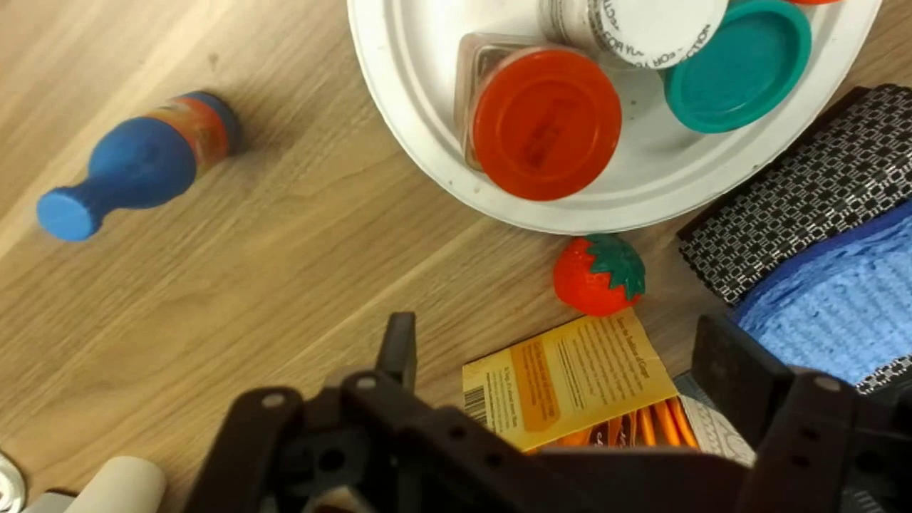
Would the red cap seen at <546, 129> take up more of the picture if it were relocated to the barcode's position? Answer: no
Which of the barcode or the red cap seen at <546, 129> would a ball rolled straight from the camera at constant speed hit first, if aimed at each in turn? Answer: the red cap
